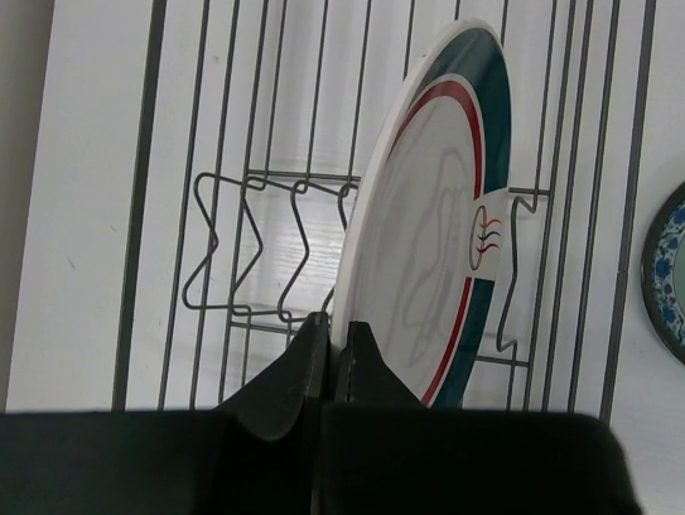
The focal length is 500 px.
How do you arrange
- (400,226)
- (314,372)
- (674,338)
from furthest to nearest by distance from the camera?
1. (674,338)
2. (400,226)
3. (314,372)

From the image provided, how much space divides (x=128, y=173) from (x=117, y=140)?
2.9 centimetres

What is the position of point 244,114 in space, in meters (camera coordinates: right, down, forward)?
(-0.074, -0.108, 0.381)

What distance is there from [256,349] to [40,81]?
30.0cm

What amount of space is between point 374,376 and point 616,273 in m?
0.281

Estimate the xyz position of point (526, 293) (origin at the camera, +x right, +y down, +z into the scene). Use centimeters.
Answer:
(12.4, 2.4, 32.9)

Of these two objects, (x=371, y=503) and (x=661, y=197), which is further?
(x=661, y=197)

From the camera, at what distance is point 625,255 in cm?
31.5

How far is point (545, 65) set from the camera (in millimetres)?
333

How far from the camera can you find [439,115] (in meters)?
0.180

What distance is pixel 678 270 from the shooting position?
30.3cm

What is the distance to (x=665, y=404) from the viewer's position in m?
0.306

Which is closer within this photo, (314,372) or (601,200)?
(314,372)

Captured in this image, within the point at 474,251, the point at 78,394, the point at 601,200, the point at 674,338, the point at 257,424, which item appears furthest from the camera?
the point at 78,394

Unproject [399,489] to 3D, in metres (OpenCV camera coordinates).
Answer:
(0.004, 0.014, 0.030)

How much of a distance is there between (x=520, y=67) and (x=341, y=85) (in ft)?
0.413

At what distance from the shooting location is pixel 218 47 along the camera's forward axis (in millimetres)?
388

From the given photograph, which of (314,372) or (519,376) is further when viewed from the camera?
(519,376)

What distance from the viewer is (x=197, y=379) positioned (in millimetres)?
381

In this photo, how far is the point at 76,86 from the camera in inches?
16.44

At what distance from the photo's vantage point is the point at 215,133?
0.387 meters

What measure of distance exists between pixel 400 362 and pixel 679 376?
0.737ft

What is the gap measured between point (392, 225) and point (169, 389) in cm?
28.6
